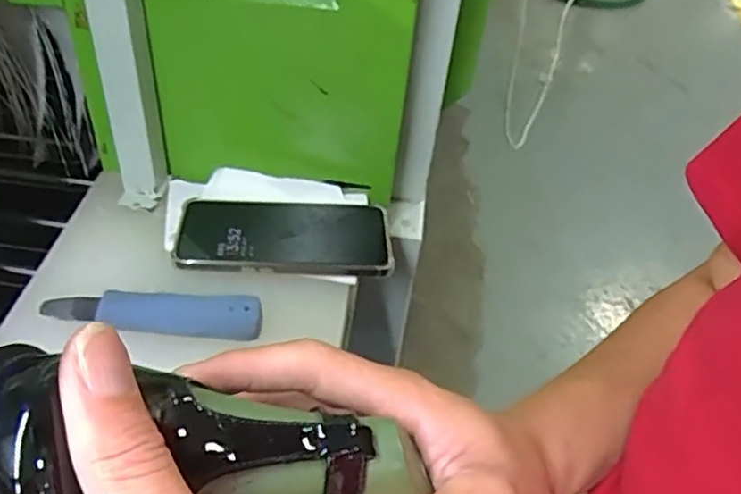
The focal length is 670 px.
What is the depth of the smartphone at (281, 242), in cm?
53.1
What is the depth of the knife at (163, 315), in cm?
46.7
